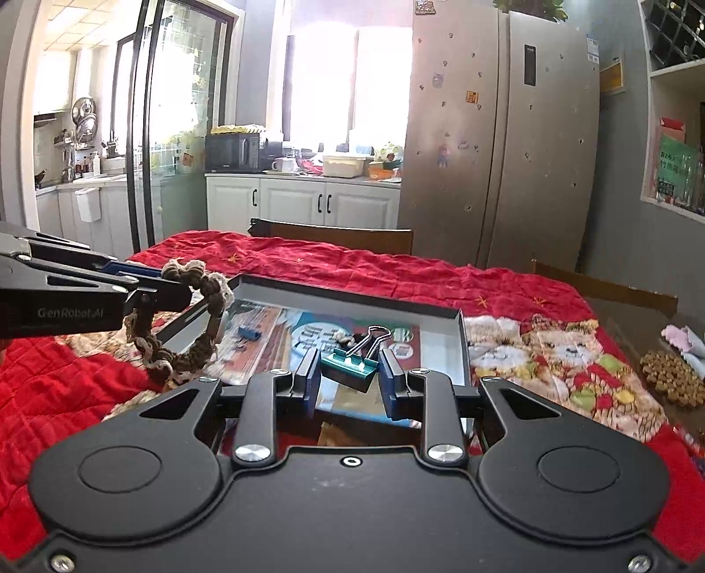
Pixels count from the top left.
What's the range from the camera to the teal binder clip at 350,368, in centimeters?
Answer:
That's 13.6 centimeters.
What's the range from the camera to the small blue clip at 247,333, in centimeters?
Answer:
That's 37.8 centimeters.
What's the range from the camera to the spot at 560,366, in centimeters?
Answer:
That's 35.3 centimeters.
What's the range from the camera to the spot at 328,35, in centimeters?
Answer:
That's 196.1 centimeters.
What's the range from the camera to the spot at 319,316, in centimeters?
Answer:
That's 43.6 centimeters.
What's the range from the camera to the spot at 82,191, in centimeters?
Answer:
That's 210.8 centimeters.
